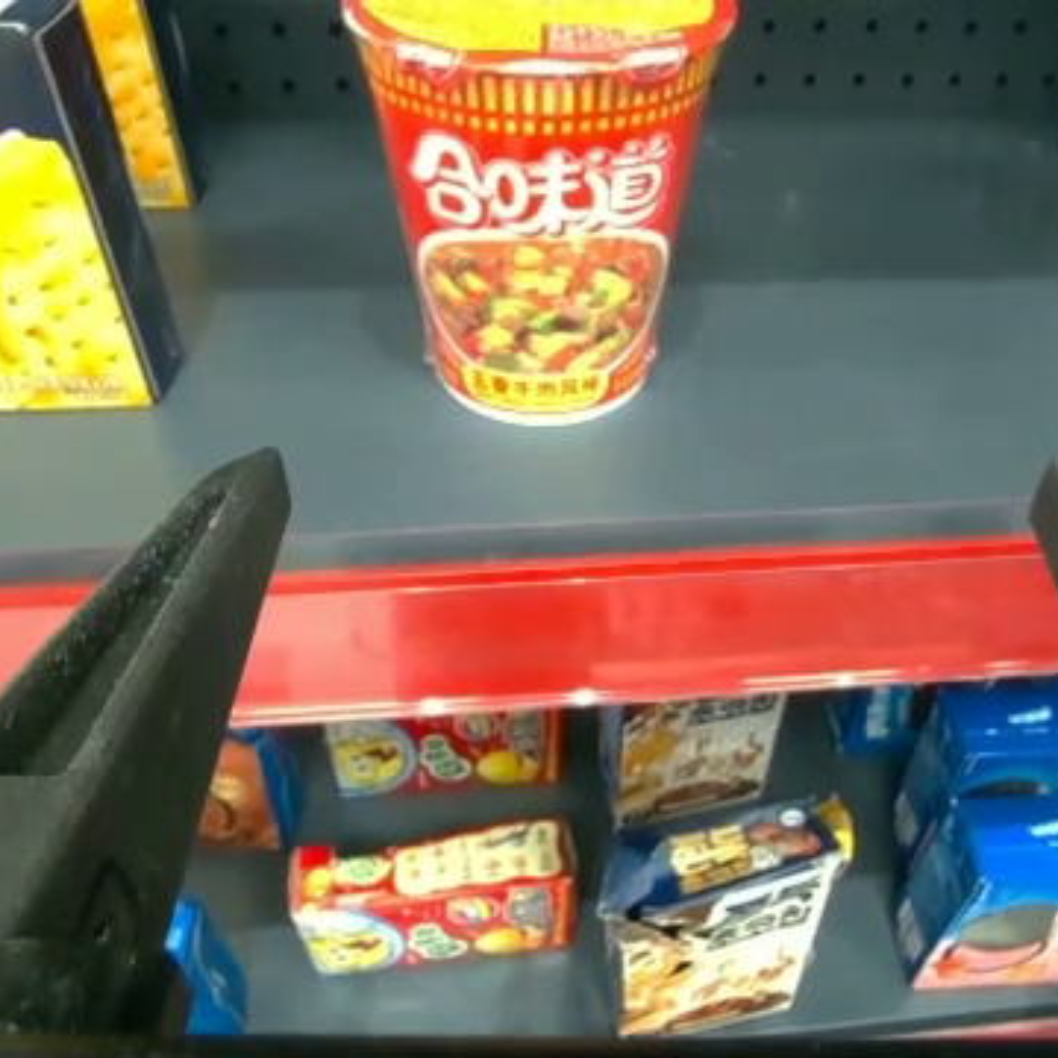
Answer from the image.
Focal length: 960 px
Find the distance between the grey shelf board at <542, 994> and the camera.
About 539 millimeters
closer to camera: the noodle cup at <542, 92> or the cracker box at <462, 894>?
The noodle cup
